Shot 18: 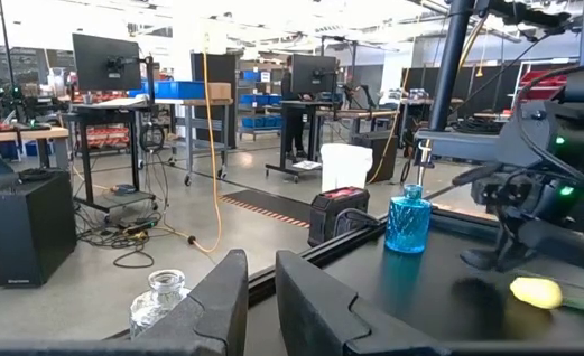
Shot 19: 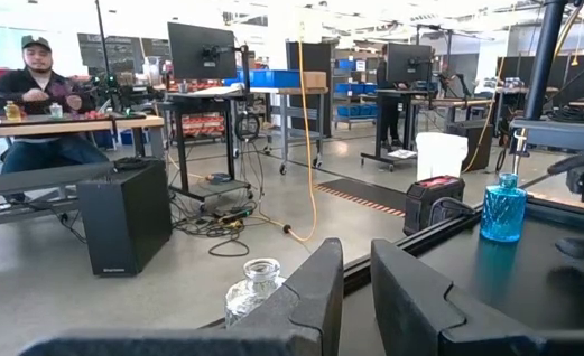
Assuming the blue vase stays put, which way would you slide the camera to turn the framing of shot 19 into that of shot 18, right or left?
Right

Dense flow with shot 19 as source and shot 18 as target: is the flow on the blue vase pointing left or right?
Left

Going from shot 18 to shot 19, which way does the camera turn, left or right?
Left

